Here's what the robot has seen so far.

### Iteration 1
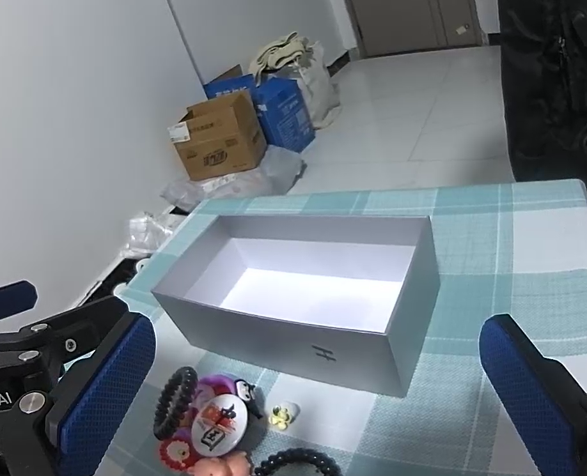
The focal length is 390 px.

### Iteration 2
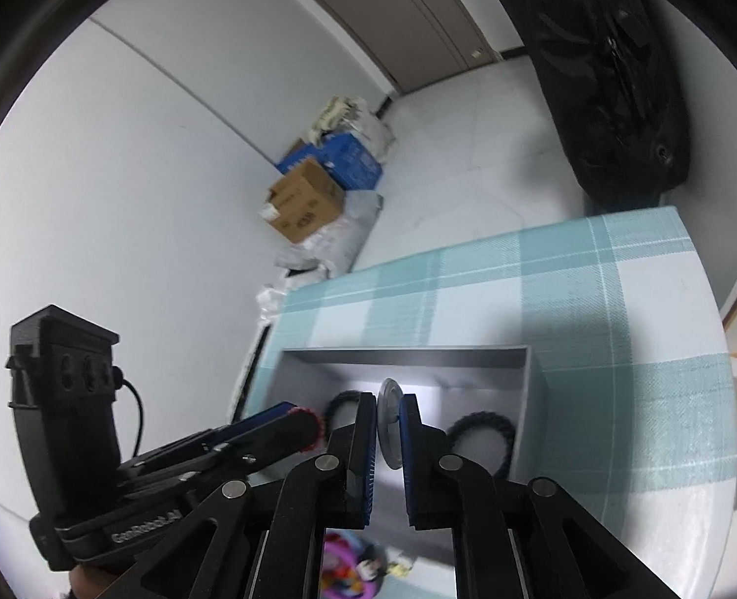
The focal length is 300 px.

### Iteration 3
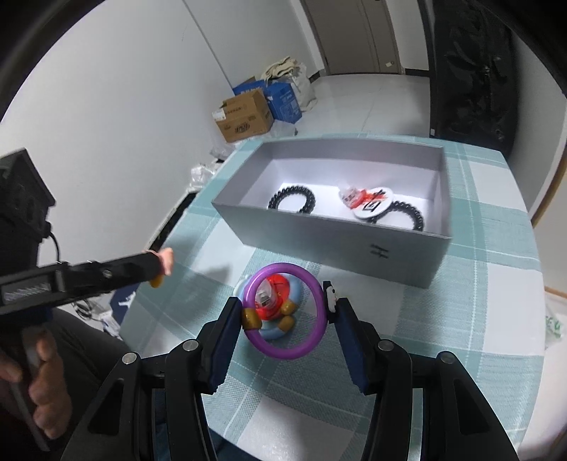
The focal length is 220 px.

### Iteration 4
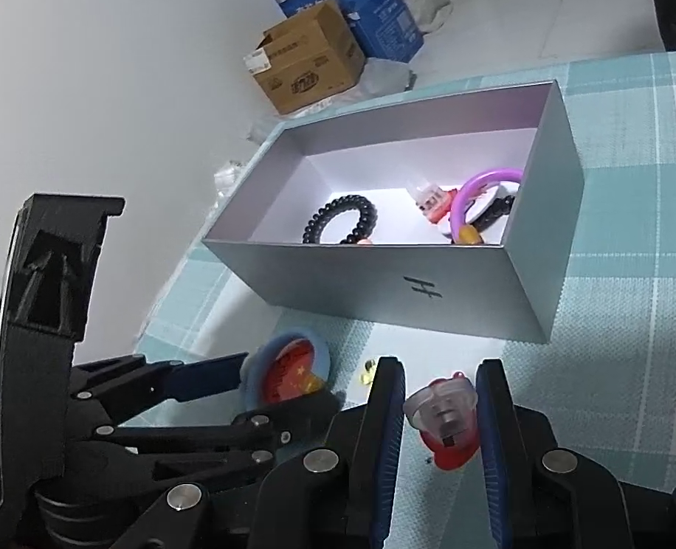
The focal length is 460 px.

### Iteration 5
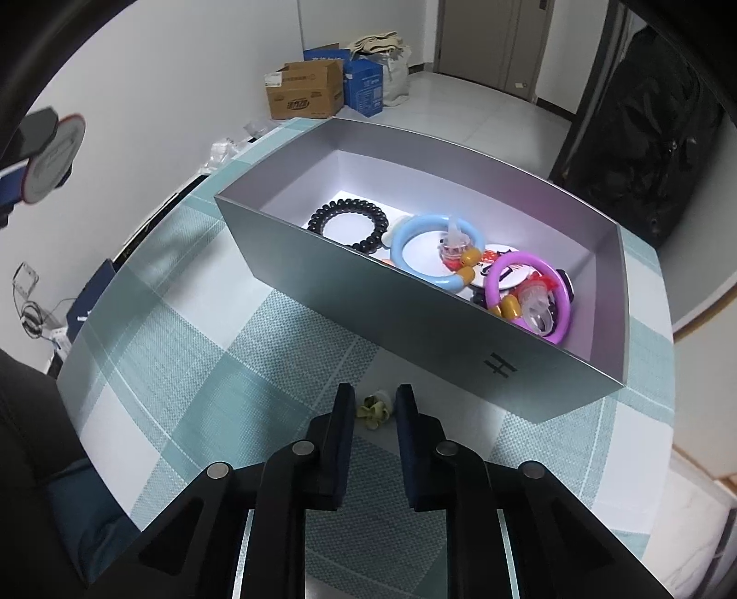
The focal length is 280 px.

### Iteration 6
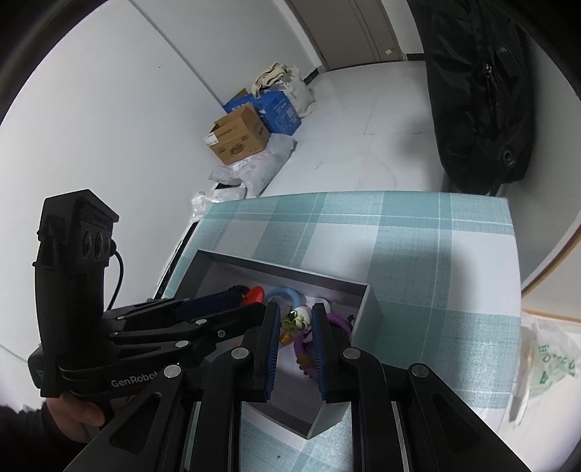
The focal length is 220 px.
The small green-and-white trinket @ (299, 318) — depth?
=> 17.5 cm
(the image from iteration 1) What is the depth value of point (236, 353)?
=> 27.2 cm
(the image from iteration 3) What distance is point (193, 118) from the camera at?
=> 94.5 cm
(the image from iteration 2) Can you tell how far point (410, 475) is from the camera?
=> 7.2 cm
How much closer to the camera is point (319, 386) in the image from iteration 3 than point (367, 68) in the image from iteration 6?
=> 135.9 cm
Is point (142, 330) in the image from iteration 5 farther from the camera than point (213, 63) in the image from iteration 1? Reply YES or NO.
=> NO
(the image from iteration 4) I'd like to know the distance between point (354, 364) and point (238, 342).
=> 9.4 cm
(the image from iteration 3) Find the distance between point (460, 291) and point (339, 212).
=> 13.2 cm
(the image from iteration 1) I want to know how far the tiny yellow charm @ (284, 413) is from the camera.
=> 22.3 cm
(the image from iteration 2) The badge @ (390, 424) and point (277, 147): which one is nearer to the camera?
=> The badge @ (390, 424)
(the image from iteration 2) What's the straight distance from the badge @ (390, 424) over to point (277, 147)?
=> 145.4 cm
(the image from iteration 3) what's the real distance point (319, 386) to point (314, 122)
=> 139.9 cm
